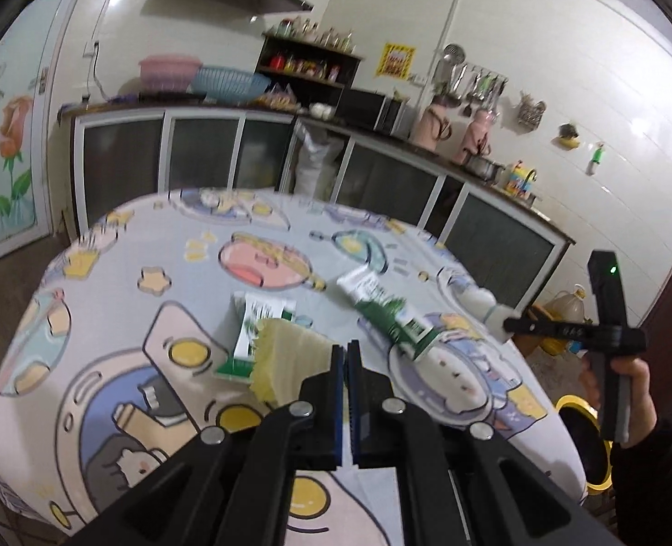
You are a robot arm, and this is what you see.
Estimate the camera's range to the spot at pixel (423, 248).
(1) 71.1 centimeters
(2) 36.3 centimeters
1

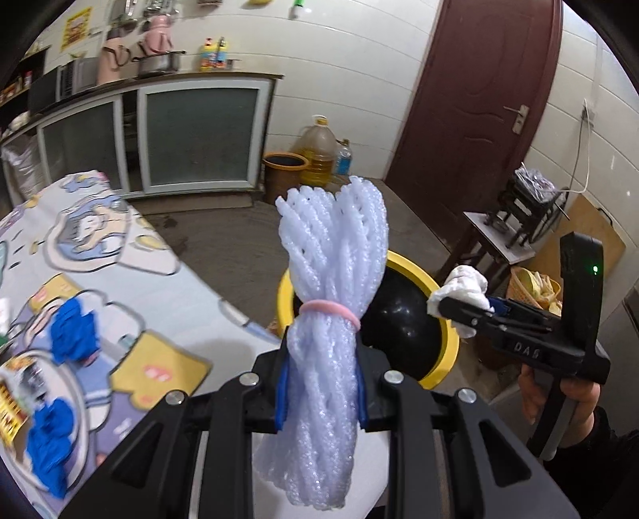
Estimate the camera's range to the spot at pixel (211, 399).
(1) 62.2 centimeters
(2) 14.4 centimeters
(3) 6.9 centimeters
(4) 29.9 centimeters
3

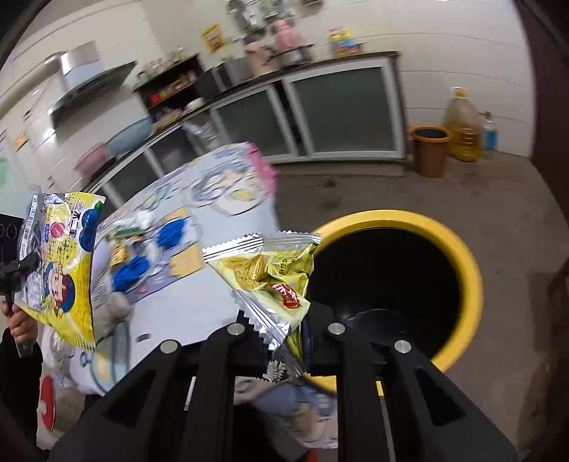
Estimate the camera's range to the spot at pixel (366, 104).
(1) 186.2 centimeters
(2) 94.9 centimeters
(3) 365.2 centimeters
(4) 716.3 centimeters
2

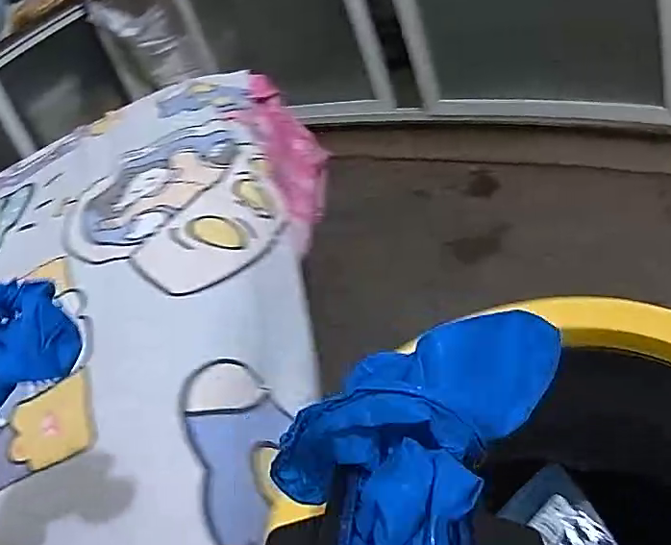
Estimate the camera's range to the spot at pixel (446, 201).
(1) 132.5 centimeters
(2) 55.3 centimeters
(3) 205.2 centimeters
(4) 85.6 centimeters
1

